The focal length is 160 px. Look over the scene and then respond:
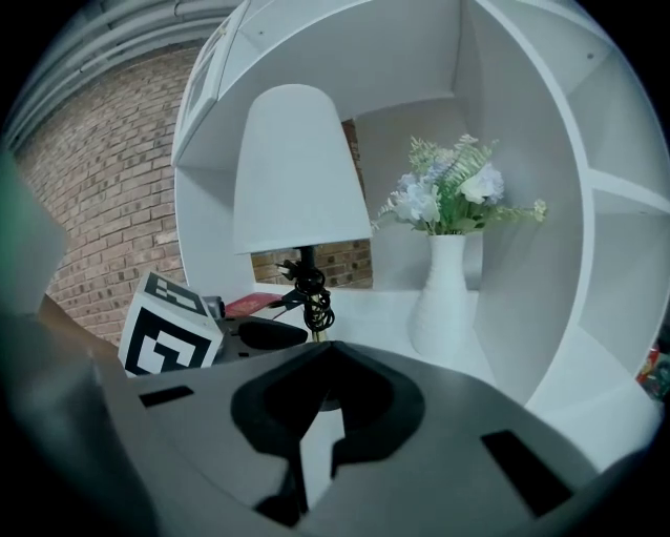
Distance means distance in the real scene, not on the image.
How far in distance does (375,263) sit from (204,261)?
81.3 centimetres

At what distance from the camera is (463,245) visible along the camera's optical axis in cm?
18.2

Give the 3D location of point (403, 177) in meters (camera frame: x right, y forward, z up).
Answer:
(0.111, 0.222, 0.147)

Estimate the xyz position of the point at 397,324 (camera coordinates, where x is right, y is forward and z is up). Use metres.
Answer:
(0.137, 0.326, -0.123)

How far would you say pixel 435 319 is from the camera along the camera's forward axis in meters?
0.209

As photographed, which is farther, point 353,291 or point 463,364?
point 353,291

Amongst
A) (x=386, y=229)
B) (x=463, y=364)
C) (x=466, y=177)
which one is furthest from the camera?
(x=386, y=229)

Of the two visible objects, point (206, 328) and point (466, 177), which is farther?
point (466, 177)

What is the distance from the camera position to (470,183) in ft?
0.399

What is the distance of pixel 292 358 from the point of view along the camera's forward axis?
0.079m

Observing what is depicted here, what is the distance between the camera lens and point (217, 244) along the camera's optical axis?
17.61 inches

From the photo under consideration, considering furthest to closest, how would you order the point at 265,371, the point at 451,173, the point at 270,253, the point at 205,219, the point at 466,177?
the point at 270,253, the point at 205,219, the point at 451,173, the point at 466,177, the point at 265,371

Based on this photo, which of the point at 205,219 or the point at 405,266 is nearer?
the point at 205,219

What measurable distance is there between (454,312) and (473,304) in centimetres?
13.1

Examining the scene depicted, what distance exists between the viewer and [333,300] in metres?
0.403

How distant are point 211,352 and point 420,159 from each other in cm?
30.2

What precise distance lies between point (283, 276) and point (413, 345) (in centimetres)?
61.5

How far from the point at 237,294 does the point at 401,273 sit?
0.729m

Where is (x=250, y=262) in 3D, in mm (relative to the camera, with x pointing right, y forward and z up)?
(-322, 561, 23)

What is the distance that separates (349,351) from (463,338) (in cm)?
21.5

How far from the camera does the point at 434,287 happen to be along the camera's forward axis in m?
0.210

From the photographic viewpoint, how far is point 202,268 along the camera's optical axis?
400mm

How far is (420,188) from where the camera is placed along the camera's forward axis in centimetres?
17.5
